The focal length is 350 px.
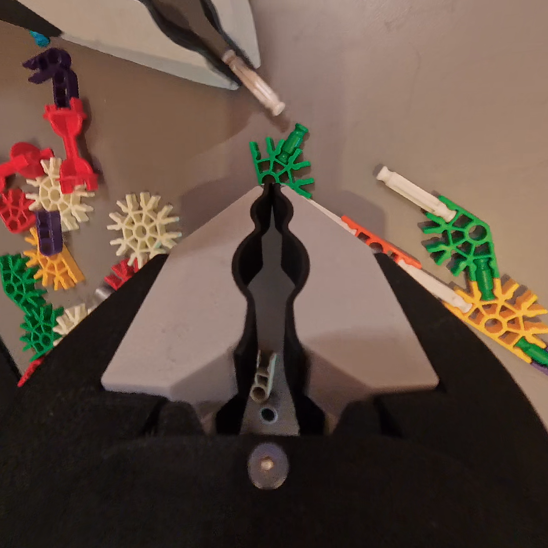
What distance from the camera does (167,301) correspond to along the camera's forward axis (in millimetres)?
82

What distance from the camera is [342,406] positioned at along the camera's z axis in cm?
7.4

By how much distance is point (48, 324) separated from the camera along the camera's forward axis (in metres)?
0.20

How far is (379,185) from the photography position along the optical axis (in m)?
0.14

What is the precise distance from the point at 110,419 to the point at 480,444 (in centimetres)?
5.9

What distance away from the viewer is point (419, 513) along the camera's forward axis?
0.05 metres

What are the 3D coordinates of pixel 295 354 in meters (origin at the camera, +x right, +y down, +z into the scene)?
(0.005, 0.016, 0.077)

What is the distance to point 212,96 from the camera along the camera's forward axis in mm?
151

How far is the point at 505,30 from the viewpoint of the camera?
11.9 centimetres

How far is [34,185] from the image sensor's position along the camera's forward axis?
185 millimetres

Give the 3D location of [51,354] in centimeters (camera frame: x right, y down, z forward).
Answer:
(-4.3, 1.5, 7.2)

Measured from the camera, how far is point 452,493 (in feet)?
0.17

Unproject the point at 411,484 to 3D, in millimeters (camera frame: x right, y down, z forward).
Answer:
(18, 27, 53)
